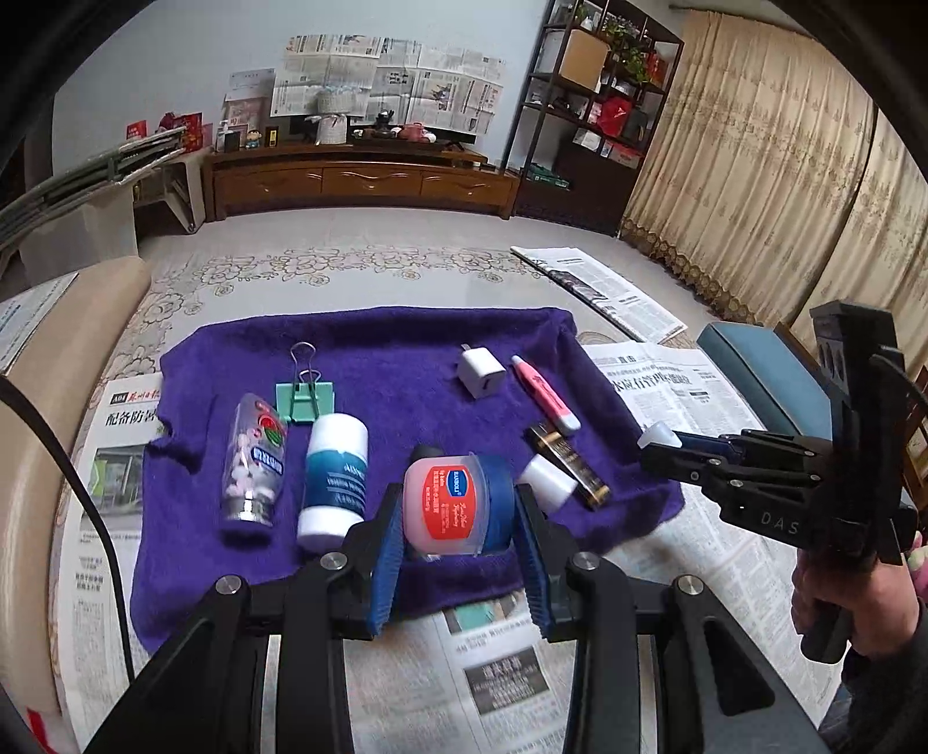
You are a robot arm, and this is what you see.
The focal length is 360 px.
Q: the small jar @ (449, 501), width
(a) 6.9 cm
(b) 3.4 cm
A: b
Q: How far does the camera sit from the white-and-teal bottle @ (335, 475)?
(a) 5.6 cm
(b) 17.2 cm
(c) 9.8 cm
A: b
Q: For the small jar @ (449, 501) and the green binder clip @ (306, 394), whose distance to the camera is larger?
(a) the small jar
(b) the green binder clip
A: b
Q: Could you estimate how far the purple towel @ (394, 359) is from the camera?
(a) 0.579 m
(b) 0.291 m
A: b
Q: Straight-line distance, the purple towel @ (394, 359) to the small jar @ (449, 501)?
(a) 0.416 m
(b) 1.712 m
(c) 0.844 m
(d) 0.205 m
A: d
